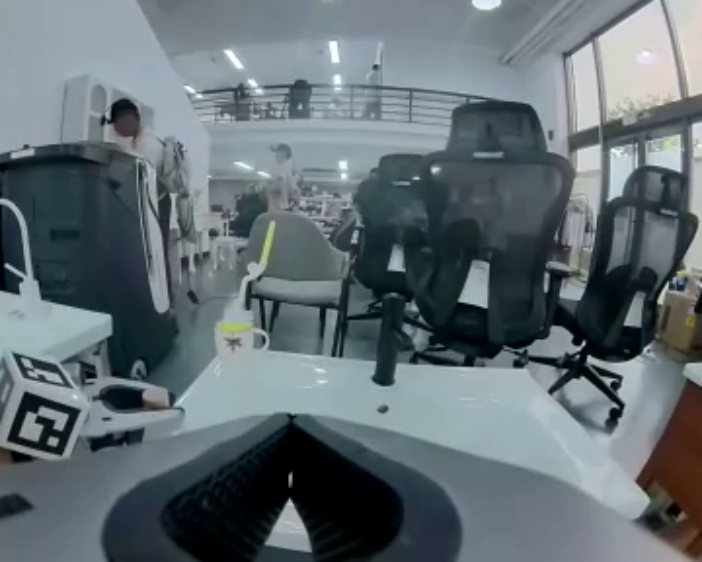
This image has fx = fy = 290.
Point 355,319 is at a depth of 2.06 m.
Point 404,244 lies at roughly 1.67 m from the camera.
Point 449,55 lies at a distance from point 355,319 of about 5.57 m.
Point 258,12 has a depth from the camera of 4.13 m.
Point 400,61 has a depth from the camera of 4.76 m.
